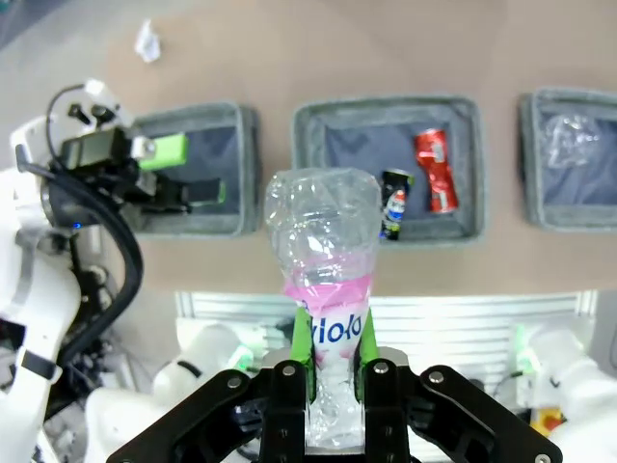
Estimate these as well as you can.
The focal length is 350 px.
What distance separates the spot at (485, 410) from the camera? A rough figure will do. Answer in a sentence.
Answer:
From the lens, the spot at (485, 410) is about 9 centimetres away.
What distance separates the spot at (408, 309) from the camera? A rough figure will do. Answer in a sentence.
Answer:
From the lens, the spot at (408, 309) is about 74 centimetres away.
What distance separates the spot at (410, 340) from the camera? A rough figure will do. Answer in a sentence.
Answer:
From the lens, the spot at (410, 340) is about 76 centimetres away.
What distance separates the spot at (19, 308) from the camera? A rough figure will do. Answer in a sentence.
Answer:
From the lens, the spot at (19, 308) is about 32 centimetres away.
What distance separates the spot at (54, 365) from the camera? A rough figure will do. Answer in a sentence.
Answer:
From the lens, the spot at (54, 365) is about 37 centimetres away.
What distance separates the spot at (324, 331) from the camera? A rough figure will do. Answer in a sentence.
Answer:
From the lens, the spot at (324, 331) is about 12 centimetres away.
